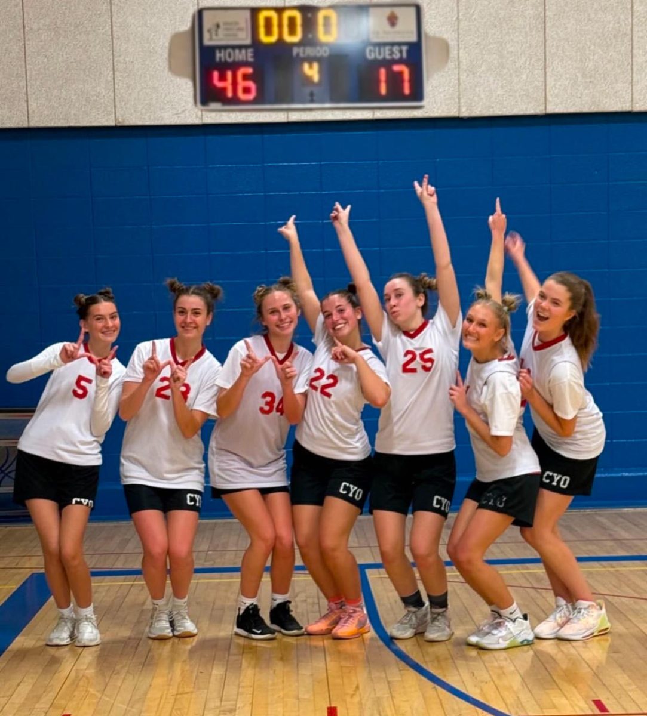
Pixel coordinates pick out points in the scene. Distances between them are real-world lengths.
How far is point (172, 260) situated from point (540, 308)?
4043mm

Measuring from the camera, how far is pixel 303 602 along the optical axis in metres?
5.41

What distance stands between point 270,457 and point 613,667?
1780mm

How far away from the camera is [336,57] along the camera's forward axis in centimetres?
716

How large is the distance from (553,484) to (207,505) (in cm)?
391

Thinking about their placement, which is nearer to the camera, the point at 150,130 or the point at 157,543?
the point at 157,543

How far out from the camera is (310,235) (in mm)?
7895

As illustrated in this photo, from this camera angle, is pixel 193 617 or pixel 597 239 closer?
pixel 193 617

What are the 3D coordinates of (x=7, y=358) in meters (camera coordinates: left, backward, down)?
(2.49, -7.87, 0.01)

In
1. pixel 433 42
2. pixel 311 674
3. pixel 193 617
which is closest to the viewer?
pixel 311 674

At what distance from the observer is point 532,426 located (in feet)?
26.1

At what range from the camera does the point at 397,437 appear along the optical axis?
460 cm

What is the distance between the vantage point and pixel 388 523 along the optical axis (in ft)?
15.0

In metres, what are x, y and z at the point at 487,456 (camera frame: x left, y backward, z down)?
(-0.74, -4.54, 0.45)

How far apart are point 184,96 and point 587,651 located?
521cm

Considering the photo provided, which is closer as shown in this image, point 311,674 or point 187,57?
point 311,674

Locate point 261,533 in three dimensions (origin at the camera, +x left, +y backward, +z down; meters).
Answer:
(0.29, -4.66, 0.82)

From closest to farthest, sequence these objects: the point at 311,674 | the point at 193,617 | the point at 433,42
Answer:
the point at 311,674 < the point at 193,617 < the point at 433,42

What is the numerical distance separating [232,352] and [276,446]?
0.50 metres

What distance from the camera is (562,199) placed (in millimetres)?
7891

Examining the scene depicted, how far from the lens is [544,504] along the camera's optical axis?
15.0 feet

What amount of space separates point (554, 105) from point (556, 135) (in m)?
0.23

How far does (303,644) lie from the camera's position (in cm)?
464
